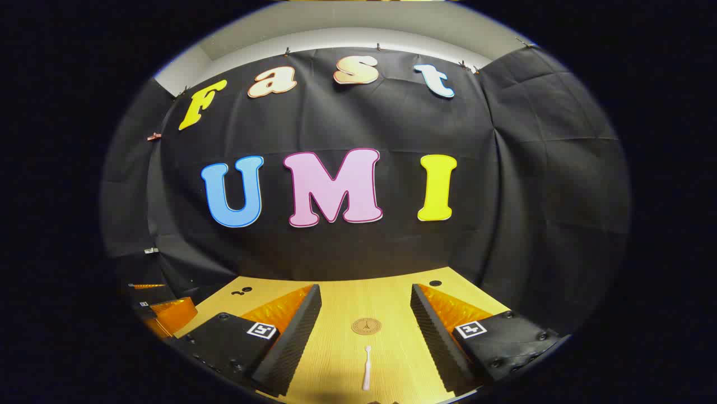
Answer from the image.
(1) Work out how far the spot at [255, 169] is from the coaster located at [366, 326].
(A) 714 mm
(B) 499 mm
Solution: A
(2) Work out how far the spot at [331, 146] is from the spot at [275, 246].
(A) 271 mm
(B) 502 mm
Solution: B
(3) Work out how far the spot at [206, 201] is from the spot at [473, 128].
(A) 1306 mm
(B) 3214 mm
(C) 2049 mm
(D) 832 mm
Solution: A
(4) Work out how far the spot at [365, 280] is from the spot at [334, 91].
(A) 1406 mm
(B) 950 mm
Solution: B
(5) Out of the coaster located at [366, 326] and the spot at [206, 201], which is closer in?
(A) the coaster located at [366, 326]
(B) the spot at [206, 201]
Solution: A
(6) The spot at [334, 91] nearer to the lens than the spot at [365, 280]?
(A) Yes
(B) No
Solution: A
